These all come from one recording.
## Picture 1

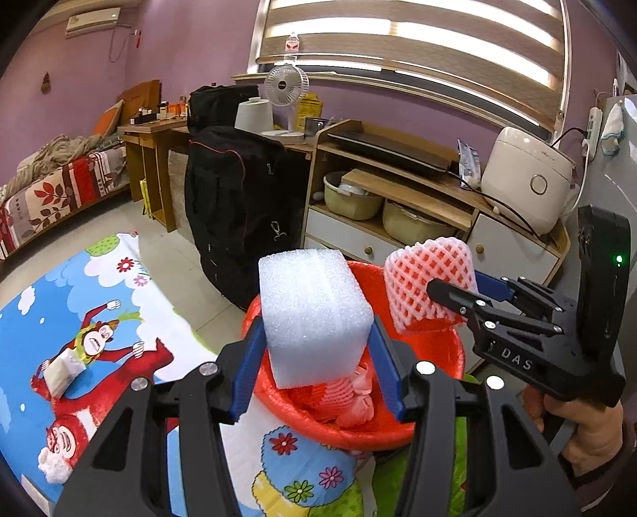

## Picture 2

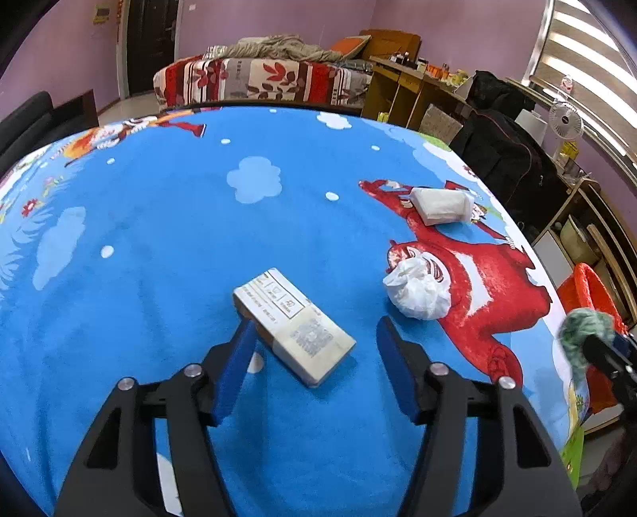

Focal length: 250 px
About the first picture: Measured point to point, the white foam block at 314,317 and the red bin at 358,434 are one hundred thirty-eight millimetres apart.
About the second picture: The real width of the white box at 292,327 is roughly thirty-three millimetres.
